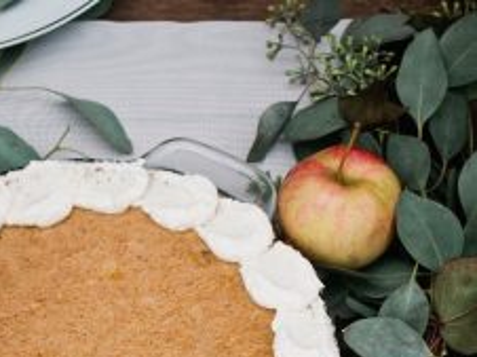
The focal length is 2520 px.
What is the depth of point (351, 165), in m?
1.49
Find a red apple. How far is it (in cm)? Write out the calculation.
Pixel: (340, 208)
Endpoints: (311, 258), (370, 153)
Span in pixels = sqrt((370 - 311)^2 + (258 - 153)^2) = 120 px
Real span: about 7.1 cm
Distance = focal length * real span / span in pixels = 2520 * 7.1 / 120 = 149.1 cm
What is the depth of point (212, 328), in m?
1.47
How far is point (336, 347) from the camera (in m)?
1.45
